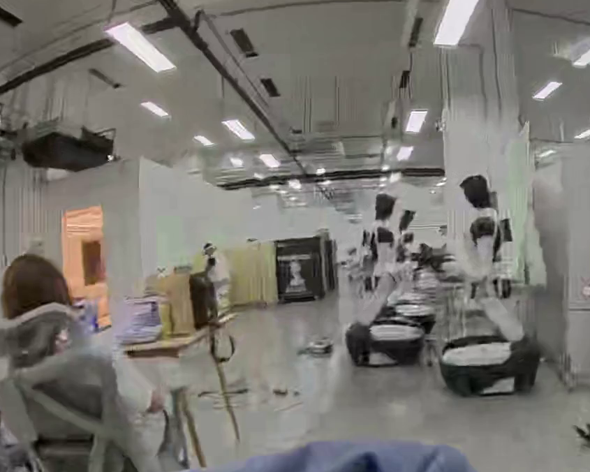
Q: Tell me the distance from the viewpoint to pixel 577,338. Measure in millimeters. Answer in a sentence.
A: In camera coordinates, pixel 577,338 has a depth of 2150 millimeters.
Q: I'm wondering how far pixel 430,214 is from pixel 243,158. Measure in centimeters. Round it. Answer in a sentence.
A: Taking depth into account, pixel 243,158 and pixel 430,214 are 391 centimeters apart.
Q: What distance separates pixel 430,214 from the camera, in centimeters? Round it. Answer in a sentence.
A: From the lens, pixel 430,214 is about 616 centimeters away.
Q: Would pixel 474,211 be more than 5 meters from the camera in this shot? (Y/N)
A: N
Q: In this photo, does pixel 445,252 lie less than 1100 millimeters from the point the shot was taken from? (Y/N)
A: N
